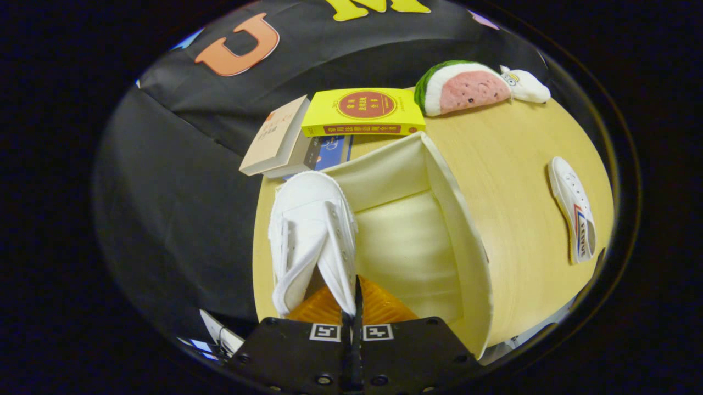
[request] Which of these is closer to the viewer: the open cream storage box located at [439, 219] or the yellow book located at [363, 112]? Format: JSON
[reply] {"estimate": "open cream storage box"}
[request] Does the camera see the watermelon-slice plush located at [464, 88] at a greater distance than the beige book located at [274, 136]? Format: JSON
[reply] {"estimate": false}
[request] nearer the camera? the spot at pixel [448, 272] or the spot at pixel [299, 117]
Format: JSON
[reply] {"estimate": "spot at pixel [448, 272]"}
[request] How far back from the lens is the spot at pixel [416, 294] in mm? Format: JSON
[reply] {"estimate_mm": 222}
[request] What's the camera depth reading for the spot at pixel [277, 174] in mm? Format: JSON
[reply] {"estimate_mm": 415}
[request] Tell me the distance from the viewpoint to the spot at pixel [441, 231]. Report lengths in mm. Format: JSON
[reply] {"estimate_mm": 248}
